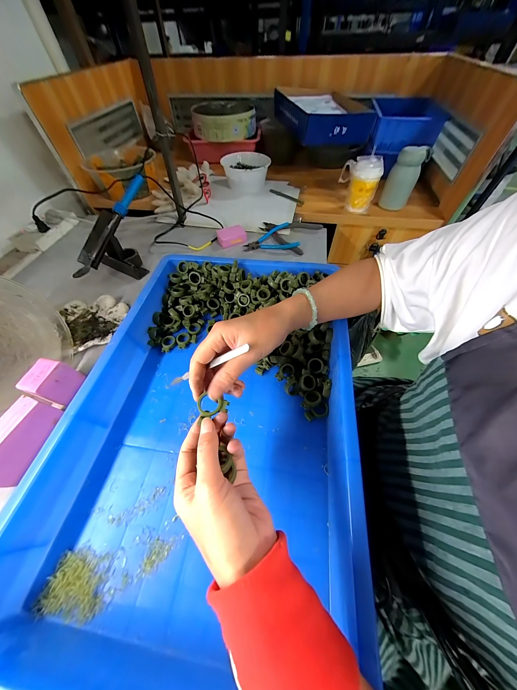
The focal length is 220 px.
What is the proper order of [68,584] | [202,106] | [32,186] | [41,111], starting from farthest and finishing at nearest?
[202,106]
[32,186]
[41,111]
[68,584]

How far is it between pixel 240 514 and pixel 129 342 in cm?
31.5

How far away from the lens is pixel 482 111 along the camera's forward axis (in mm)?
563

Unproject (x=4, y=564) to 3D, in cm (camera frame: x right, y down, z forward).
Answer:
(-26.0, 22.5, 22.4)

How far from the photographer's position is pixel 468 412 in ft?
0.63

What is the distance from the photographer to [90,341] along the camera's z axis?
0.42m

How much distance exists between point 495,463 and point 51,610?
0.45 m

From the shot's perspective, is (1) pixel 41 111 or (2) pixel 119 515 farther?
(1) pixel 41 111

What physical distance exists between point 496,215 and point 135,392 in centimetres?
51.0

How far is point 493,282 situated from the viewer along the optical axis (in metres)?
0.21

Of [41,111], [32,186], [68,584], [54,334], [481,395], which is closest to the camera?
[481,395]

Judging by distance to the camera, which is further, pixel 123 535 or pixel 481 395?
pixel 123 535

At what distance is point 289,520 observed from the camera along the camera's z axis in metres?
0.28

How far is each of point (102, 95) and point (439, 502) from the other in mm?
1462

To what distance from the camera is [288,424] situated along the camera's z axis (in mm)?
338

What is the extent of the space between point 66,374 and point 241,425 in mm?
296

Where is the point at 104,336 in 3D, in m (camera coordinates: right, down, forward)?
(-0.306, -0.016, 0.436)

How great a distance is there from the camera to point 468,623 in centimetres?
19.4

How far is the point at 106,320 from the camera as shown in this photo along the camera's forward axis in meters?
0.47

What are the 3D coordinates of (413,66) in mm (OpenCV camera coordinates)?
(549, -984, 773)

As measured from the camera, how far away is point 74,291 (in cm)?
54.3

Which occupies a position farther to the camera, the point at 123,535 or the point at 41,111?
the point at 41,111

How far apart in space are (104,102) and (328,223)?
970 mm
